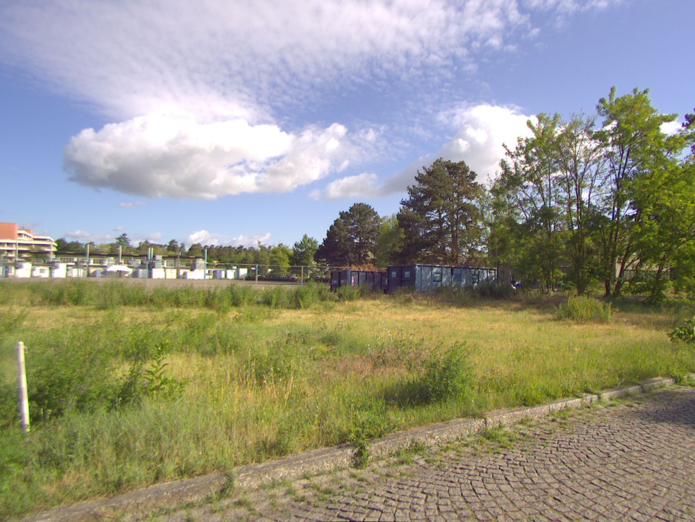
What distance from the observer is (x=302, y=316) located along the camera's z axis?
12949 millimetres

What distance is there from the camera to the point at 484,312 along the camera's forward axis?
1510 centimetres

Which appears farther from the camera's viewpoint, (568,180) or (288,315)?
(568,180)

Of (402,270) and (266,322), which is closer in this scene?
(266,322)

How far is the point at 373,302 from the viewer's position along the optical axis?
58.8ft

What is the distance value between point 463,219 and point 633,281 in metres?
46.3

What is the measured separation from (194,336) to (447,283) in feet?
54.6

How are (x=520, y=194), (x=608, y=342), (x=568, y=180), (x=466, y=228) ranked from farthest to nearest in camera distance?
(x=466, y=228) → (x=568, y=180) → (x=520, y=194) → (x=608, y=342)

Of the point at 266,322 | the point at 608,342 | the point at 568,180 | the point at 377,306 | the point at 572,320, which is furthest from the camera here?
the point at 568,180

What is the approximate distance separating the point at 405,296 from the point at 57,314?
496 inches

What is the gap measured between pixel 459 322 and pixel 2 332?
10474mm

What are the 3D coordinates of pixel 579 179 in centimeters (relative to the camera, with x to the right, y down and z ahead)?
(1173, -394, 2119)

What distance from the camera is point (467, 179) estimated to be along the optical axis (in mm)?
66420

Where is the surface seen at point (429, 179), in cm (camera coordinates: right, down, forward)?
(1232, -1177, 6354)

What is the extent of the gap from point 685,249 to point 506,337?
42.5 feet

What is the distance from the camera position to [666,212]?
1914cm

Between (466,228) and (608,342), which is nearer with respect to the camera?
(608,342)

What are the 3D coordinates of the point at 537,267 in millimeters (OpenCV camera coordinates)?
(10943, 368, 24106)

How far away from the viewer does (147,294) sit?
51.1 feet

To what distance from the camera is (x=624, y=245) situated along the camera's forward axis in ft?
67.9

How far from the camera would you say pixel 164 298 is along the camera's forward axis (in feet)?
47.5

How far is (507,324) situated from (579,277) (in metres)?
11.1

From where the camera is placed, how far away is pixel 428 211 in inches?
2526
